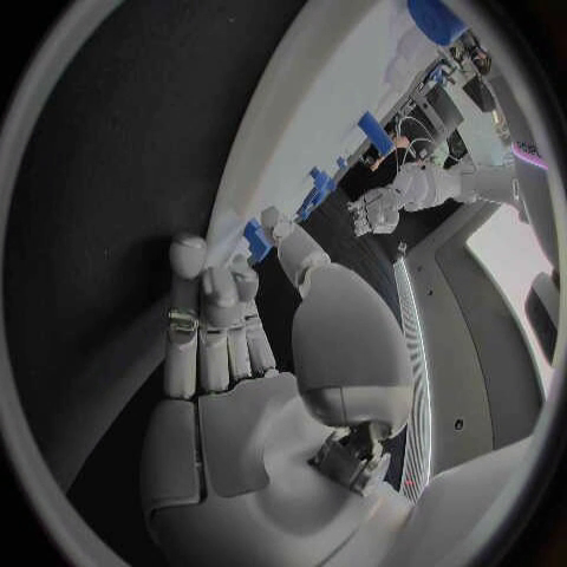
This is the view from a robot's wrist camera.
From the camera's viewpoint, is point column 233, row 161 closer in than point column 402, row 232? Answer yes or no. yes
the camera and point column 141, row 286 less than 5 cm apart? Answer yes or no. no
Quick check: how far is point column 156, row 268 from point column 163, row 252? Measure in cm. I get 1.0 cm.
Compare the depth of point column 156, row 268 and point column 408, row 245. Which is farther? point column 408, row 245
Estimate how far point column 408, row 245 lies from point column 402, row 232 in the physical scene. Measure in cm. Best guess: 26.2 cm.
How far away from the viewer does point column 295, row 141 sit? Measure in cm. 6.2 cm from the camera.
